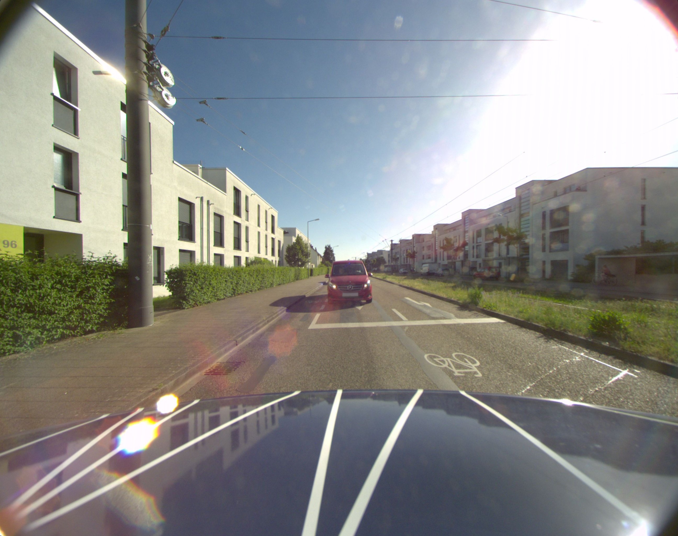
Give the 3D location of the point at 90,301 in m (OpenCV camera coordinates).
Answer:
(-5.40, 0.67, 5.15)

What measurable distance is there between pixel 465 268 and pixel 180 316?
153 feet

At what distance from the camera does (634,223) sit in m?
26.2

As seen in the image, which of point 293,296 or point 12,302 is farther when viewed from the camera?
point 293,296

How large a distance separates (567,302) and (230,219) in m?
21.1

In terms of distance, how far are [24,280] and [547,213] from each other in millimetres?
40912

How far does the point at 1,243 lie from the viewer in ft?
20.5

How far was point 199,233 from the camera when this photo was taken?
1470cm

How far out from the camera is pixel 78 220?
8044 mm

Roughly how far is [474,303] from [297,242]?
3097 centimetres

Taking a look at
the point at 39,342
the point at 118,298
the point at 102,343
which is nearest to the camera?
the point at 39,342

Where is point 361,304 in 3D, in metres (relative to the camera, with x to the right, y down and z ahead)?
(0.97, 1.54, 10.86)

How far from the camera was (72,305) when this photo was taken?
15.7ft

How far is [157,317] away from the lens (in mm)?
7507

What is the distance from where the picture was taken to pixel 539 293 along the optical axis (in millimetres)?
15220

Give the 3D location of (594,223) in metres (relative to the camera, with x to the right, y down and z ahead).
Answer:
(28.03, -5.22, 26.26)

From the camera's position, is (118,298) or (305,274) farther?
(305,274)

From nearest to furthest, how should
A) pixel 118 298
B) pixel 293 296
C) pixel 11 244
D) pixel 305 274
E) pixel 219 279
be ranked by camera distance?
pixel 118 298, pixel 11 244, pixel 219 279, pixel 293 296, pixel 305 274

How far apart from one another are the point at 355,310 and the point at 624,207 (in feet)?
118

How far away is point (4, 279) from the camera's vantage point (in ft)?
12.5

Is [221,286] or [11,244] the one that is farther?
[221,286]

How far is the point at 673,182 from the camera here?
26.2 m

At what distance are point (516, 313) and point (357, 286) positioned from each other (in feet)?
17.9
